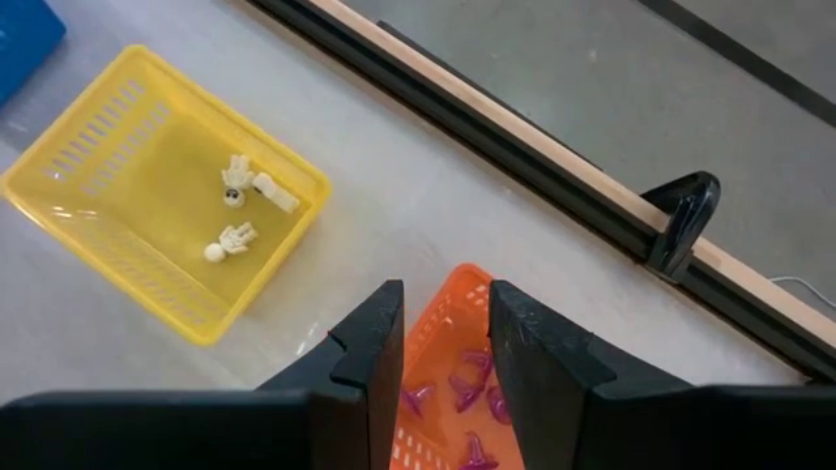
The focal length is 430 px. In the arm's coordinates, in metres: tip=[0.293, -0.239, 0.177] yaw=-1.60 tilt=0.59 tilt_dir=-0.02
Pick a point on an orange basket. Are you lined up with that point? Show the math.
Orange basket: at (450, 391)
Going straight down, the gripper lands at: (435, 321)
Offset right in the image: about 0.011 m
Offset up in the image: about -0.044 m
Image right, in the arm's axes = (cos(yaw), sin(yaw)) = (cos(-1.60), sin(-1.60)) = (-0.029, -1.000)
Image up, in the arm's axes = (-sin(yaw), cos(yaw)) = (1.000, -0.029)
Move = offset right * image right + offset up * image up = 0.011 * (-0.029, -1.000) + (-0.044) * (1.000, -0.029) = (-0.044, -0.010) m
Goal = tip + move = (0.293, -0.239) + (-0.044, -0.010) = (0.249, -0.249) m
Length of the move = sqrt((-0.044)^2 + (-0.010)^2) = 0.045 m
Lined up (within 0.02 m)? 0.045 >= 0.02, so no
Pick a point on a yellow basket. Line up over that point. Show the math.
Yellow basket: at (79, 214)
Going straight down, the gripper lands at: (435, 321)
Offset right in the image: about -0.217 m
Offset up in the image: about 0.061 m
Image right, in the arm's axes = (cos(yaw), sin(yaw)) = (cos(-1.60), sin(-1.60)) = (-0.029, -1.000)
Image up, in the arm's axes = (-sin(yaw), cos(yaw)) = (1.000, -0.029)
Move = offset right * image right + offset up * image up = -0.217 * (-0.029, -1.000) + 0.061 * (1.000, -0.029) = (0.067, 0.215) m
Goal = tip + move = (0.293, -0.239) + (0.067, 0.215) = (0.360, -0.024) m
Length of the move = sqrt(0.067^2 + 0.215^2) = 0.225 m
Already lined up (within 0.02 m)? 0.225 >= 0.02, so no
